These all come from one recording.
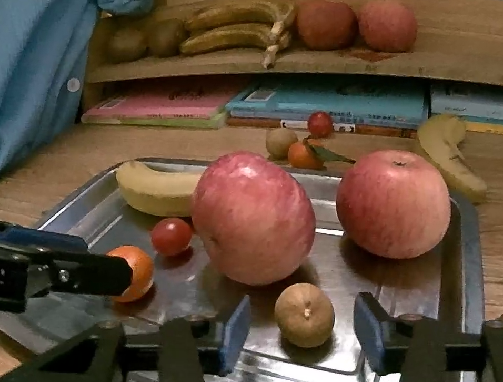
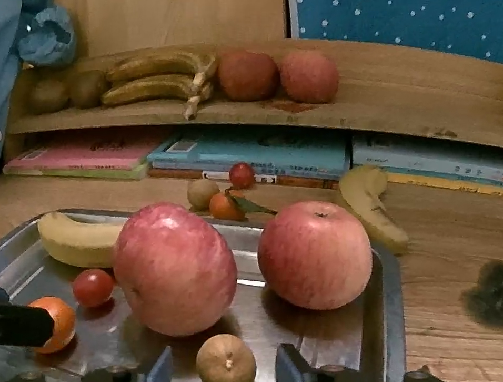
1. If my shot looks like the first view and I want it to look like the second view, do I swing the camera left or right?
right
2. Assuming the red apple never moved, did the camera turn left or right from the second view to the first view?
left
